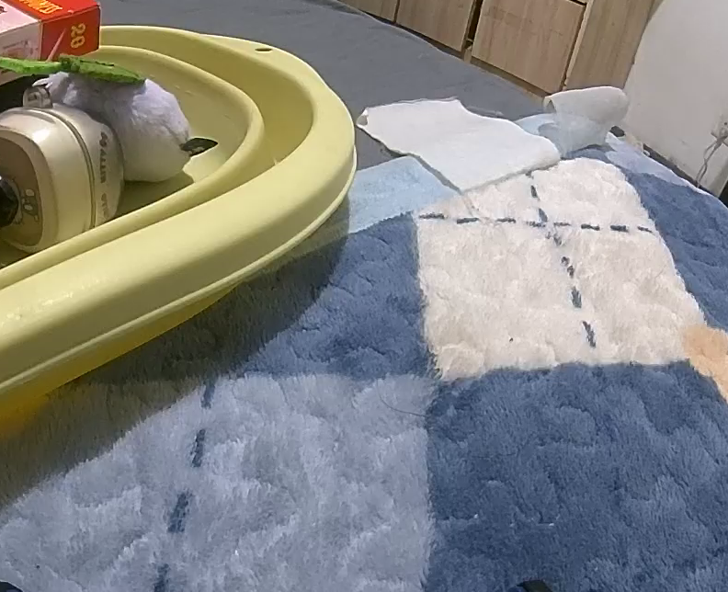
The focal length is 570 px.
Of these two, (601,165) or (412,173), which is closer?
(412,173)

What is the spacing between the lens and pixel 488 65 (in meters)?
1.801

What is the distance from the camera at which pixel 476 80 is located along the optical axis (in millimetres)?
343

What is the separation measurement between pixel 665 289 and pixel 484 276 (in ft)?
0.249

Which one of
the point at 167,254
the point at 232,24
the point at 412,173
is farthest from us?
the point at 232,24

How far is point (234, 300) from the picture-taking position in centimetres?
15.5

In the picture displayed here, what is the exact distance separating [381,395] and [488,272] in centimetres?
6.5

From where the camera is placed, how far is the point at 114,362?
0.434 ft

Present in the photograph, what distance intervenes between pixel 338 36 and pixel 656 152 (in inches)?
73.01

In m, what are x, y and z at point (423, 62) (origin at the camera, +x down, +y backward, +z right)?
(-0.152, -0.350, 0.042)

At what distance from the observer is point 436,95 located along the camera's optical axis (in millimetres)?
303

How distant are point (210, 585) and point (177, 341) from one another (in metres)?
0.066

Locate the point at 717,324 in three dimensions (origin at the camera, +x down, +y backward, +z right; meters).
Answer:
(0.002, -0.186, 0.132)

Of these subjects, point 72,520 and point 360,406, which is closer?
point 72,520

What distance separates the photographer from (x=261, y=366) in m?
0.138

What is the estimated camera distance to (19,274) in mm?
106

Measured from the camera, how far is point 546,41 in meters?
1.610

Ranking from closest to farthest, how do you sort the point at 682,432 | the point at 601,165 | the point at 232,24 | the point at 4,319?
the point at 4,319 < the point at 682,432 < the point at 601,165 < the point at 232,24

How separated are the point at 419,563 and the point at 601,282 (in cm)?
12.4

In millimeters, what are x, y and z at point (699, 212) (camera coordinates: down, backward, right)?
(-52, -256, 171)

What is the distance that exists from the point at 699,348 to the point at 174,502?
17.0 cm

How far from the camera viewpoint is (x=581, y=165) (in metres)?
0.258
